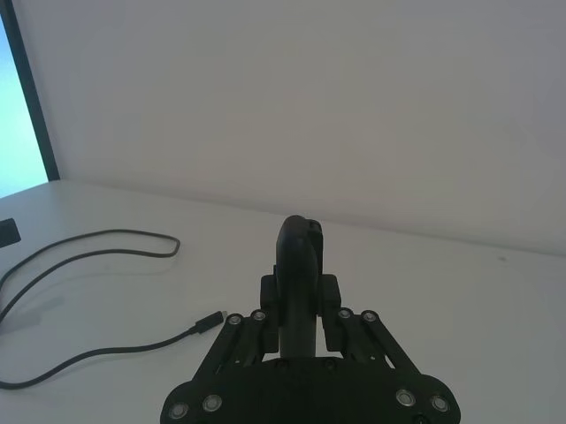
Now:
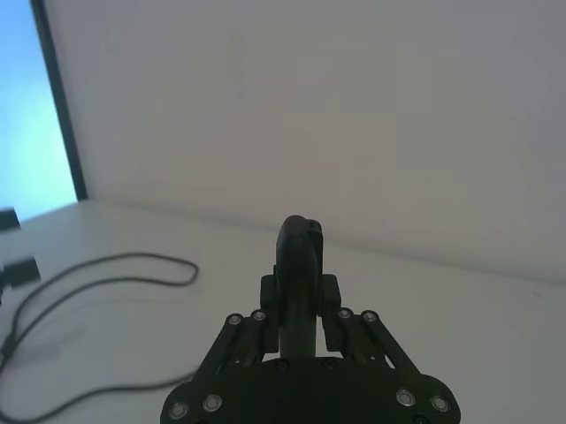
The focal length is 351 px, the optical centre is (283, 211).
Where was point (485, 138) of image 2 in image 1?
[452, 113]
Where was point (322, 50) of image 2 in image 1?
[298, 27]
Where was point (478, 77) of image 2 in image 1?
[445, 55]
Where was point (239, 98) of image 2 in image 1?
[216, 74]
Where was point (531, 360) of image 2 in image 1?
[488, 312]
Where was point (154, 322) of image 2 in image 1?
[139, 292]
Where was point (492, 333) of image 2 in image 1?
[455, 291]
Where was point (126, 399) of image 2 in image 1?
[117, 360]
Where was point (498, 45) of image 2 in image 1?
[463, 25]
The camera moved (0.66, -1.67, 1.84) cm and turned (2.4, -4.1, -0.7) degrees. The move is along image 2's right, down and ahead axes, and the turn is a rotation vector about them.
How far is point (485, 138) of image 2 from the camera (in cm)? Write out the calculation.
In image 1: (452, 113)
Lens distortion: small
Without the rotation = (452, 113) rotated by (-2.4, 4.1, 0.7) degrees = (483, 128)
Shift in y = 128 - 138 = -10 px
Pixels from centre = 128 - 211 = -83 px
Depth = (focal length * move down - pixels from centre * move ahead) / shift = (351 * (-1.67) - (-83) * 1.84) / (-10) = (-586.17 - (-152.72)) / (-10) = -433.45 / (-10) = 43.3 cm
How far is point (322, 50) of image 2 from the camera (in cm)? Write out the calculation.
In image 1: (298, 27)
Lens distortion: small
Without the rotation = (298, 27) rotated by (-2.4, 4.1, 0.7) degrees = (325, 45)
Shift in y = 45 - 50 = -5 px, too small to triangulate
Depth: about 48.4 cm
